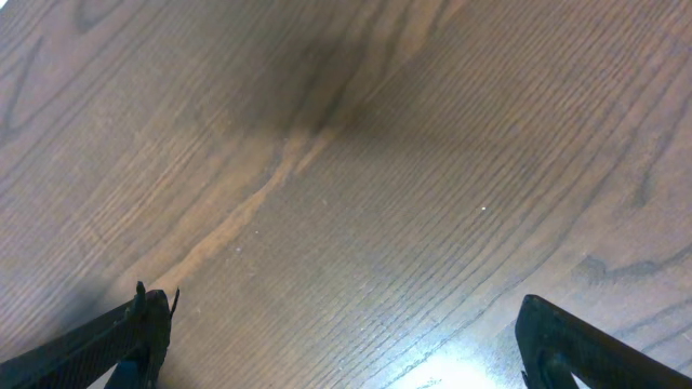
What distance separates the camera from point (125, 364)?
0.08 meters

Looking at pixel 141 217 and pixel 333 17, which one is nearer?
pixel 333 17

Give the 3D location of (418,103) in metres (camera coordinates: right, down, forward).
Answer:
(0.056, -0.066, 0.258)

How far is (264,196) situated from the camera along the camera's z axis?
0.921 ft

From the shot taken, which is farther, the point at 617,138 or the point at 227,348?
the point at 227,348

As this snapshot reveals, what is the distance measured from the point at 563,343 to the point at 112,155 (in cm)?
35.7

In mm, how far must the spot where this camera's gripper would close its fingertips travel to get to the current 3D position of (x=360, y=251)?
167

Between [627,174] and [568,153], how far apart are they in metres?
0.04

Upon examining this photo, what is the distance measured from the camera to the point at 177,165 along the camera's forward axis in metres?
0.30

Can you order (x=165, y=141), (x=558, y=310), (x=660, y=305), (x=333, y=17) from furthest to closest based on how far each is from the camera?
1. (x=165, y=141)
2. (x=333, y=17)
3. (x=660, y=305)
4. (x=558, y=310)

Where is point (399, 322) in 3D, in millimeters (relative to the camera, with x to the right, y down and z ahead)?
(41, 93, 251)

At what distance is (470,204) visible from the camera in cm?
24.6

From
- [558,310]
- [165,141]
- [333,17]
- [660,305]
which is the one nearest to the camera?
[558,310]

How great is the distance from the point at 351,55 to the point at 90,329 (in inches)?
9.82

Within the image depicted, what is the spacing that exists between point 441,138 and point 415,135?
0.02m

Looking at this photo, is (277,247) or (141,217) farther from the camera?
(141,217)

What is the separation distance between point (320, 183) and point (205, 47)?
159 mm

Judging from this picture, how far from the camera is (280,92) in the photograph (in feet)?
0.93

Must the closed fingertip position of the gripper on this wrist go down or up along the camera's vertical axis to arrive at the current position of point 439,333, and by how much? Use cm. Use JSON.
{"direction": "down", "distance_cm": 6.4}

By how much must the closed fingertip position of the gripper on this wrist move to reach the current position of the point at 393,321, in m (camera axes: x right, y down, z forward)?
(0.036, 0.058, 0.158)

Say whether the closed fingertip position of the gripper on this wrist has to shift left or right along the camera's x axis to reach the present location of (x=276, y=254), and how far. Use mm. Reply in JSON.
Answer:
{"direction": "left", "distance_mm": 52}

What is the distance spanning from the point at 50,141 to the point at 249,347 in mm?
274

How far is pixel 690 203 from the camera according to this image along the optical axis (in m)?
0.22

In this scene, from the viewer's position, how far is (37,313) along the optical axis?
32.3 cm

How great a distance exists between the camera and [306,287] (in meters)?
0.27

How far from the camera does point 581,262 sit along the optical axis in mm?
228

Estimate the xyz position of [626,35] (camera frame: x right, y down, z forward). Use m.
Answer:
(0.188, -0.105, 0.231)
